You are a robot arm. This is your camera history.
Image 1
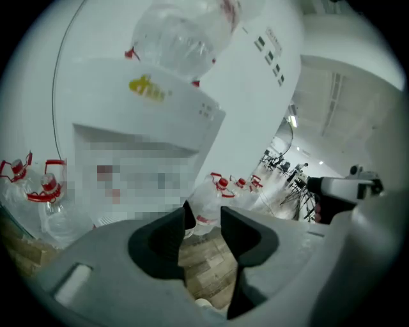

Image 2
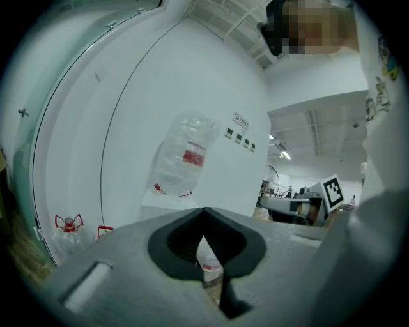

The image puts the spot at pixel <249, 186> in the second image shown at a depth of one hundred seven centimetres.
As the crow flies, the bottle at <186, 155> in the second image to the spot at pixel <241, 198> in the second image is ninety centimetres.
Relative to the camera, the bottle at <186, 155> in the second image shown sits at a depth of forty-four centimetres.
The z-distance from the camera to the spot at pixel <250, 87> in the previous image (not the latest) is forty-eight centimetres.
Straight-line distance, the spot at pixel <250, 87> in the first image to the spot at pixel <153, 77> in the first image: sixty-three centimetres.
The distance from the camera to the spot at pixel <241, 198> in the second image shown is one hundred three centimetres.
